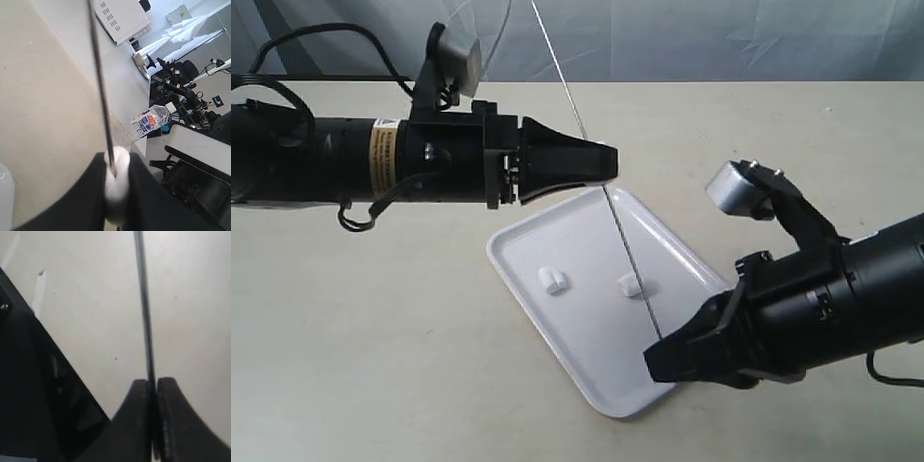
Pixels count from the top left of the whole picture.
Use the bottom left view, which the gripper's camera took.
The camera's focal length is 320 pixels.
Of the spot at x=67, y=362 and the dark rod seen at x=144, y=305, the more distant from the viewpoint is the spot at x=67, y=362.
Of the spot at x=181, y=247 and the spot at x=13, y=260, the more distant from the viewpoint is the spot at x=13, y=260.
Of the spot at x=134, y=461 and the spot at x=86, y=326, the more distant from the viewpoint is the spot at x=86, y=326.
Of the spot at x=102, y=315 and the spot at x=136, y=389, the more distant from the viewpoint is the spot at x=102, y=315.
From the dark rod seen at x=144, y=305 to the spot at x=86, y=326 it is 8.4 centimetres.
